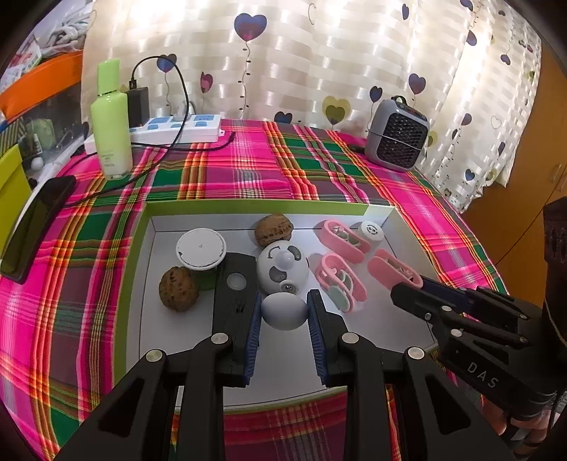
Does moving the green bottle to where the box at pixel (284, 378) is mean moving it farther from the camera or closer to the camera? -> closer
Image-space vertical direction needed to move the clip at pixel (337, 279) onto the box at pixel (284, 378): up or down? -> down
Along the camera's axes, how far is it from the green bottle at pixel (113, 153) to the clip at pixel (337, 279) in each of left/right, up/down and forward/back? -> 241 millimetres to the right, 132 millimetres down, 26 millimetres back
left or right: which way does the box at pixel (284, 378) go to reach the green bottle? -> left
